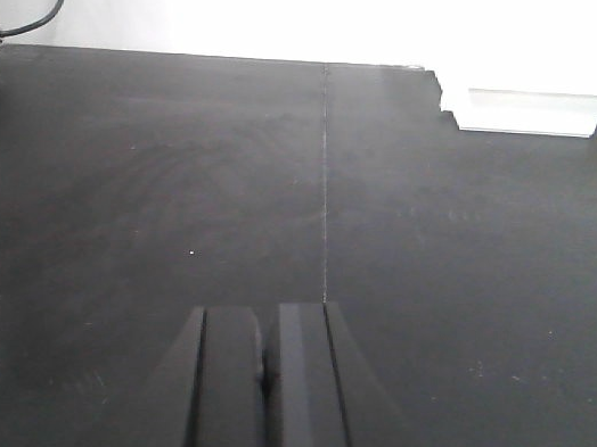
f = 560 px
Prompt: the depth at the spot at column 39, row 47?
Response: about 74.5 cm

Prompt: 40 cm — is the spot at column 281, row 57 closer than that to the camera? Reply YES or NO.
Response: NO

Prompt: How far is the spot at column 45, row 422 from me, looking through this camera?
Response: about 26.8 cm

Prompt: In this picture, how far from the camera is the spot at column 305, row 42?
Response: about 74.9 cm

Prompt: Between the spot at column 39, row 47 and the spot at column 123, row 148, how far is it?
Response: about 34.9 cm

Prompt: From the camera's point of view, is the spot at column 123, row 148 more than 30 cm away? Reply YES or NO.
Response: YES

